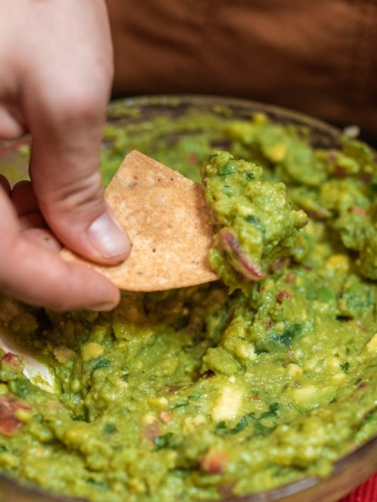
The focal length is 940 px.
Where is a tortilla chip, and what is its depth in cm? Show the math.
Position in the image: (158, 228)
Edges: (142, 154), (169, 288)
Apparent size = √((169 − 142)² + (288 − 154)²) = 137 px
Physical size ≈ 4.6 cm
Distance = focal length × physical size ÷ apparent size = 940 × 4.6 ÷ 137 = 31.6 cm
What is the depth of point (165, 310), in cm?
34.0
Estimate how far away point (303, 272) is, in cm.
35.4
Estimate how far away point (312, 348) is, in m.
0.323
